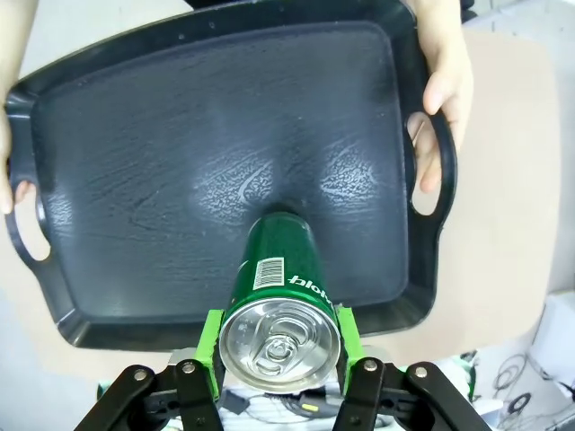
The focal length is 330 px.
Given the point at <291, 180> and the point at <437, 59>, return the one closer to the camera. the point at <437, 59>
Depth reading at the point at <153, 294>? 31.8 cm
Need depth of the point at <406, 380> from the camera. 9.2 cm
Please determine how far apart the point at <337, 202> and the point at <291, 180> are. 4.5 cm
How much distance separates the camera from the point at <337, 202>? 28.8 cm
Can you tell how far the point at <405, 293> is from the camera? 30.7 cm
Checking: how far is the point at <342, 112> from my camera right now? 26.6 cm
